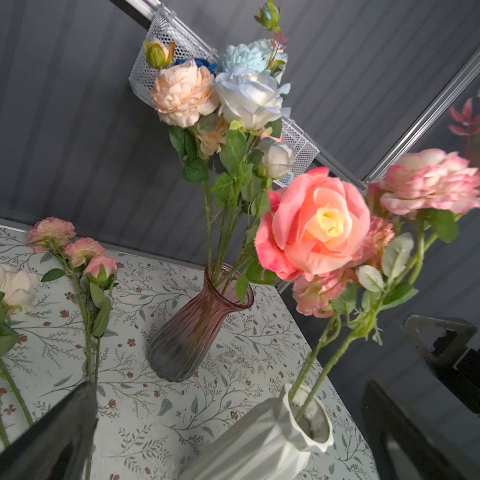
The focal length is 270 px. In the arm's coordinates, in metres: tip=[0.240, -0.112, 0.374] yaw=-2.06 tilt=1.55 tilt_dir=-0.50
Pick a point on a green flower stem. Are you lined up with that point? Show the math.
Green flower stem: at (3, 367)
Spot straight below the gripper: below the picture
Error right in the picture ≈ -0.134 m
Error up in the picture ≈ 0.188 m
Picture right, in the arm's axes = (cos(yaw), sin(yaw)) = (cos(-2.06), sin(-2.06)) = (-0.470, -0.883)
Picture up, in the arm's axes = (-sin(yaw), cos(yaw)) = (0.883, -0.470)
Move = error right × picture right + error up × picture up = -0.134 × (-0.470, -0.883) + 0.188 × (0.883, -0.470) = (0.229, 0.030) m
Target = tip + move = (0.240, -0.112) + (0.229, 0.030) = (0.469, -0.082) m
Distance to move = √(0.229² + 0.030²) = 0.231 m
Lined up (within 0.02 m)? 0.231 ≥ 0.02, so no
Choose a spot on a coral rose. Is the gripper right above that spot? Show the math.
Coral rose: at (313, 229)
Spot straight below the gripper: below the picture
Error right in the picture ≈ 0.046 m
Error up in the picture ≈ 0.108 m
Picture right, in the arm's axes = (cos(yaw), sin(yaw)) = (cos(-2.06), sin(-2.06)) = (-0.470, -0.883)
Picture up, in the arm's axes = (-sin(yaw), cos(yaw)) = (0.883, -0.470)
Move = error right × picture right + error up × picture up = 0.046 × (-0.470, -0.883) + 0.108 × (0.883, -0.470) = (0.074, -0.091) m
Target = tip + move = (0.240, -0.112) + (0.074, -0.091) = (0.314, -0.203) m
Distance to move = √(0.074² + (-0.091)²) = 0.117 m
Lined up (within 0.02 m)? 0.117 ≥ 0.02, so no
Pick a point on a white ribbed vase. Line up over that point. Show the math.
White ribbed vase: at (265, 448)
Spot straight below the gripper: below the picture
Error right in the picture ≈ 0.162 m
Error up in the picture ≈ 0.101 m
Picture right, in the arm's axes = (cos(yaw), sin(yaw)) = (cos(-2.06), sin(-2.06)) = (-0.470, -0.883)
Picture up, in the arm's axes = (-sin(yaw), cos(yaw)) = (0.883, -0.470)
Move = error right × picture right + error up × picture up = 0.162 × (-0.470, -0.883) + 0.101 × (0.883, -0.470) = (0.013, -0.191) m
Target = tip + move = (0.240, -0.112) + (0.013, -0.191) = (0.253, -0.303) m
Distance to move = √(0.013² + (-0.191)²) = 0.191 m
Lined up before the move (within 0.02 m)? 0.191 ≥ 0.02, so no
